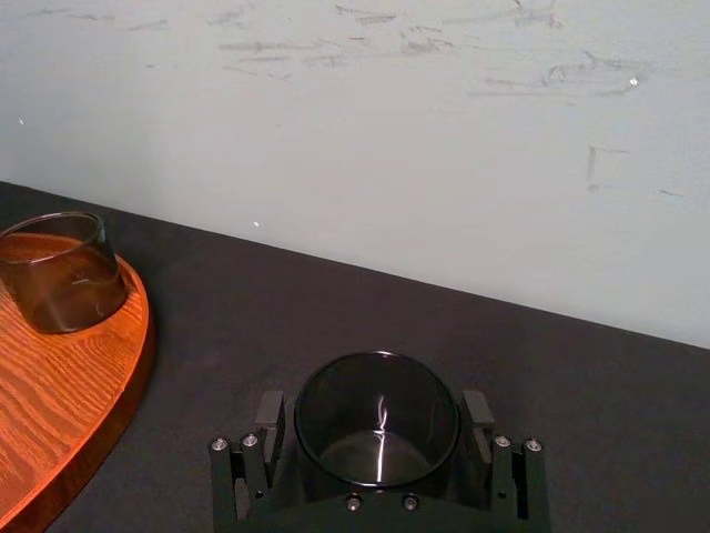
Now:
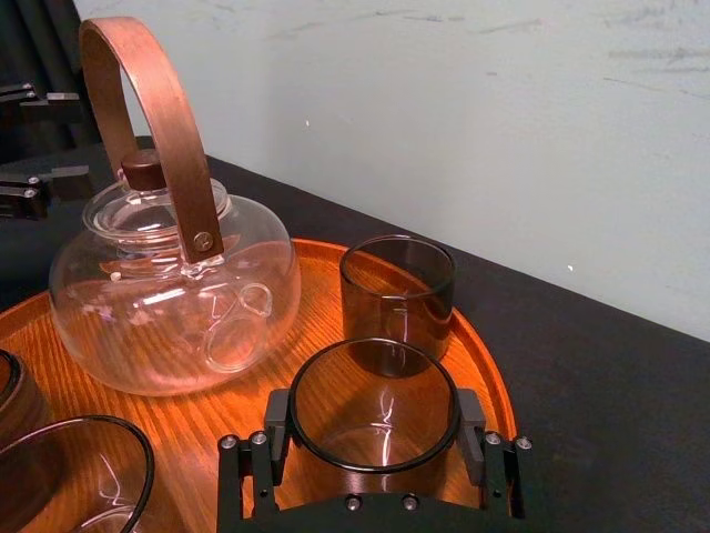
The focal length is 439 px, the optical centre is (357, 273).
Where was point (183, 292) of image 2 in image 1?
out of view
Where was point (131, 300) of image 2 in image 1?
out of view
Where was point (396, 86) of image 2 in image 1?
[83, 80]
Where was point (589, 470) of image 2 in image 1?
[210, 366]
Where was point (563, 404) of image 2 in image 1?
[210, 326]
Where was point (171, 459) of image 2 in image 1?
out of view
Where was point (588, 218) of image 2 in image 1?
[252, 180]
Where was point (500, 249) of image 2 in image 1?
[207, 217]
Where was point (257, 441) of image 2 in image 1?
on the gripper
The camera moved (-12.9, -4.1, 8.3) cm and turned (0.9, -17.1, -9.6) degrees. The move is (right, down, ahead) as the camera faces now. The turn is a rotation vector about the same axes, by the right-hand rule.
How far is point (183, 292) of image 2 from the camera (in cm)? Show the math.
Same point in image 1: out of view, so can't triangulate
Depth ≈ 21.9 cm
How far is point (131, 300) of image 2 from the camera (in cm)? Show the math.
Same point in image 1: out of view, so can't triangulate
Depth ≈ 21.8 cm
